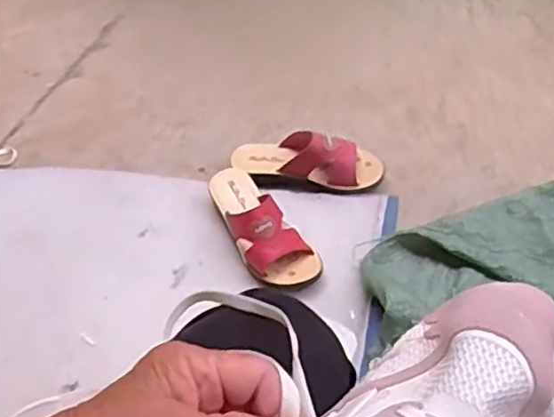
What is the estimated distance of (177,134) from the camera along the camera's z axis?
1.11 metres

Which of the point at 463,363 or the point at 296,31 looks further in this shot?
the point at 296,31

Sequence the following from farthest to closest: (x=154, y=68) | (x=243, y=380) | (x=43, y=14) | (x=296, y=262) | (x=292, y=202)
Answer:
(x=43, y=14) > (x=154, y=68) > (x=292, y=202) > (x=296, y=262) > (x=243, y=380)

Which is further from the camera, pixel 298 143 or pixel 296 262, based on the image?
pixel 298 143

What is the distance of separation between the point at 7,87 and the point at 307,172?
1.976 ft

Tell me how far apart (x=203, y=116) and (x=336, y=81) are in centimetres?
22.8

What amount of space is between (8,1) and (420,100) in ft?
2.87

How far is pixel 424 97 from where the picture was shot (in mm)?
1100

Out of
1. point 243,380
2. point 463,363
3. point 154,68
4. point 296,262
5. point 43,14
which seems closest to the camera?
point 243,380

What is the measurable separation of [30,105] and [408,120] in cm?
66.3

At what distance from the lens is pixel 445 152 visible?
104.9 centimetres

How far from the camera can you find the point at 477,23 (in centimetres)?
121.7

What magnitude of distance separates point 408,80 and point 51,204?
610mm

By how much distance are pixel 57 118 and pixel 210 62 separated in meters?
0.29

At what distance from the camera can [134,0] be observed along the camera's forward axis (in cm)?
139.9

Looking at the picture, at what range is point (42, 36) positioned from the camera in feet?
4.35

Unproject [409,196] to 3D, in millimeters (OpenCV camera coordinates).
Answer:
(201, -19, 1010)

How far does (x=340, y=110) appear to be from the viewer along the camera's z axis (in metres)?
1.08

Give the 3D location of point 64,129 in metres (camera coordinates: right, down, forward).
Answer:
(-0.363, -0.135, 1.153)

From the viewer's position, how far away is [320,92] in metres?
1.10

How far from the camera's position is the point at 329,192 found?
1.00 metres

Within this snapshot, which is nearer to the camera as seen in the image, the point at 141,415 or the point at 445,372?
the point at 141,415

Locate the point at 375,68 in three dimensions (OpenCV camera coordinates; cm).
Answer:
(16.9, -23.9, 114.0)
